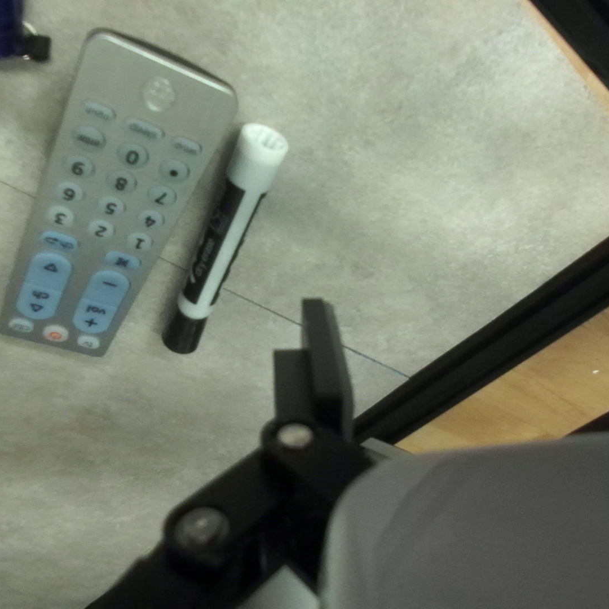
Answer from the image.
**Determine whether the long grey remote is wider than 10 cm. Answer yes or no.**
No.

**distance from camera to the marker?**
Approx. 21.6 cm.

